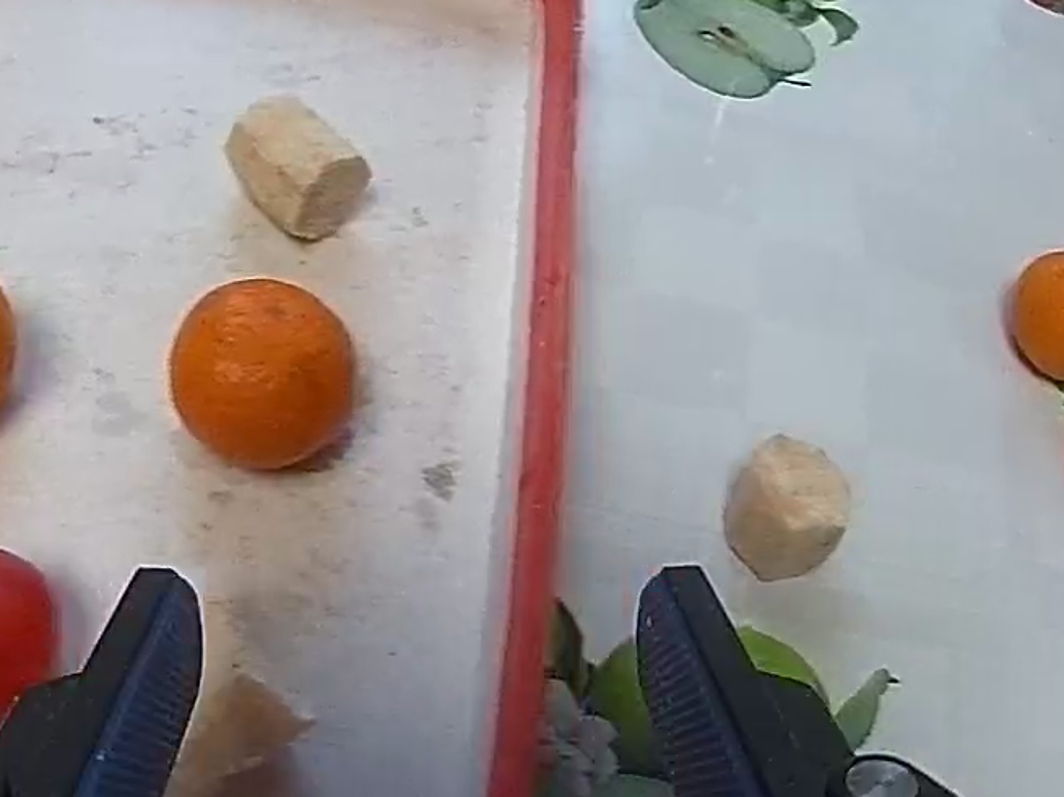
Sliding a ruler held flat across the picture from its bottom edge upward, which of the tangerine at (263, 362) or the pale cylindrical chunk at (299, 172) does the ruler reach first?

the tangerine

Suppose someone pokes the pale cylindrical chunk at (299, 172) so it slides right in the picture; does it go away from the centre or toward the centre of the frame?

toward the centre

